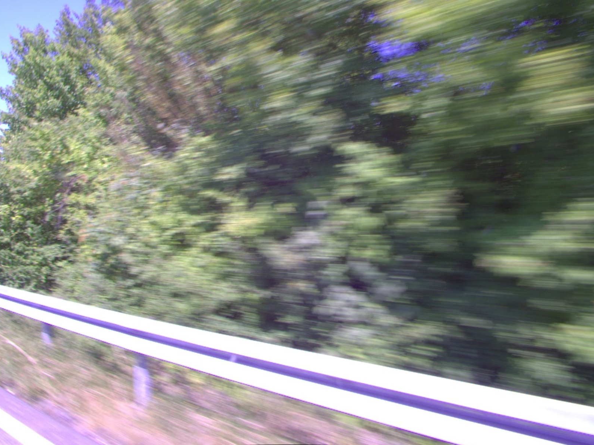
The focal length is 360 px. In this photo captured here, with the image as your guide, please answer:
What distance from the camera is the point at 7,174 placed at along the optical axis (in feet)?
28.4

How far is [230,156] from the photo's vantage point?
4176 millimetres

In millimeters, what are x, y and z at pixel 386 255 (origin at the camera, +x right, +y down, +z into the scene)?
(722, 257, 2976)

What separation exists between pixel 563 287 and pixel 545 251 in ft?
2.31

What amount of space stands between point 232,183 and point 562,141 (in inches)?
115

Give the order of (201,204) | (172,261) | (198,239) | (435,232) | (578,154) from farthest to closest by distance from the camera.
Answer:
(198,239) → (201,204) → (172,261) → (578,154) → (435,232)

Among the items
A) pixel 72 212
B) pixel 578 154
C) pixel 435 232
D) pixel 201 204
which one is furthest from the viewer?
pixel 72 212

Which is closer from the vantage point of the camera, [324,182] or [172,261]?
[324,182]

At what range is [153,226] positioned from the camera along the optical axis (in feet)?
16.2

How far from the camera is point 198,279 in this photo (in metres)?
3.41

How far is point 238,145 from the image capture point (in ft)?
14.5

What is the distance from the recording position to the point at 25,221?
872 centimetres

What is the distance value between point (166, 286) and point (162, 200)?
75.9 inches

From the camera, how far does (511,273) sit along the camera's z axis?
6.84 feet

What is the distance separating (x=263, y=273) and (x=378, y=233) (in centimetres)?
121

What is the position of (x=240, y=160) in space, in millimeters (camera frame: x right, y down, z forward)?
(-687, -728, 4449)

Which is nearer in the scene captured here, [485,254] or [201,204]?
[485,254]

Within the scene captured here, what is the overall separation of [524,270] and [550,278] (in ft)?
0.80

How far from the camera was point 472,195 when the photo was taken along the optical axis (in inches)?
133

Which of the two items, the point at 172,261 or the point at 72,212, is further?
the point at 72,212

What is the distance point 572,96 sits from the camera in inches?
75.1

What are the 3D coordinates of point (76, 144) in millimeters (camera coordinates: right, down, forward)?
(-5370, -1817, 8753)

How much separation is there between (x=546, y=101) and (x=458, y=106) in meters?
0.50
